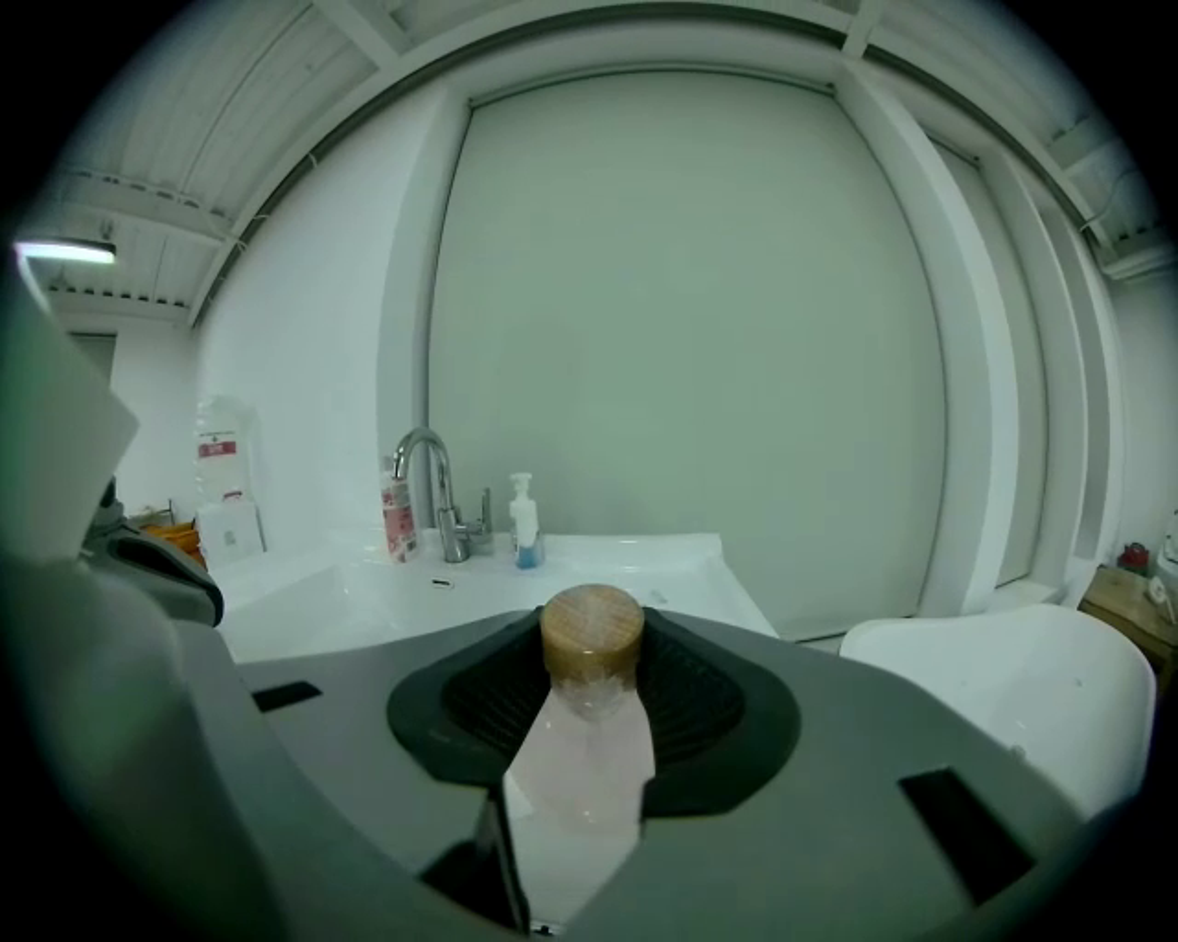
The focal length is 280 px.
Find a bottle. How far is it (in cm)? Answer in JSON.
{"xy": [525, 521], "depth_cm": 46.3}
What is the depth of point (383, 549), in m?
0.532
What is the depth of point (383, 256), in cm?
54.0
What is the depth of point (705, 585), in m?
0.401
